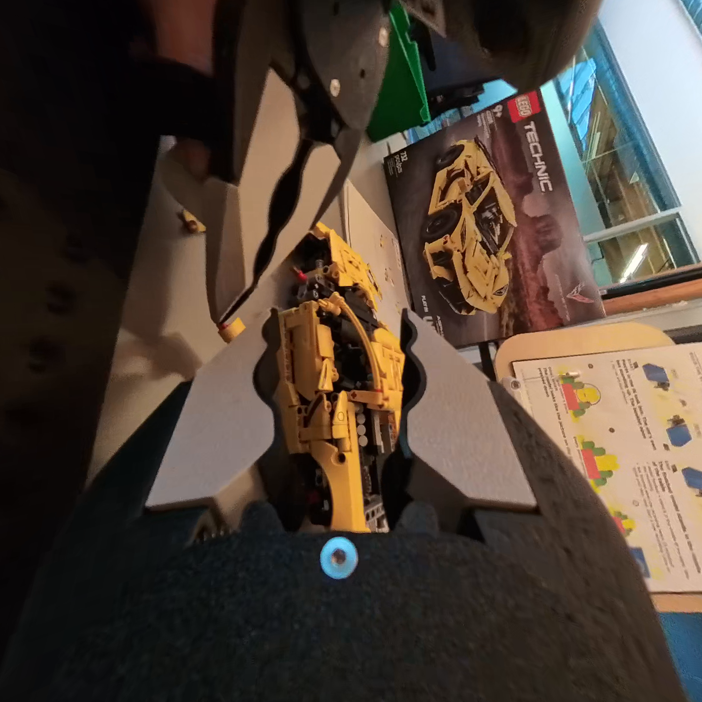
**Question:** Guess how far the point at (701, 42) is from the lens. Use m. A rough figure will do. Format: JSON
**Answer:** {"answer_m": 3.01}

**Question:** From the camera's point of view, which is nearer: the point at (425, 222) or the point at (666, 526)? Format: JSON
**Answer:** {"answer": "point at (666, 526)"}

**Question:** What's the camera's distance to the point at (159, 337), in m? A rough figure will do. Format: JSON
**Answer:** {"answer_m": 0.15}

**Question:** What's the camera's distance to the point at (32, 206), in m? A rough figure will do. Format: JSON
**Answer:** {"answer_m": 0.10}

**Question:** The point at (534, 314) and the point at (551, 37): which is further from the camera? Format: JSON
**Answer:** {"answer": "point at (534, 314)"}

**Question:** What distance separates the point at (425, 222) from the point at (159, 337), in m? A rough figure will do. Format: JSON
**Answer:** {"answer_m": 0.51}

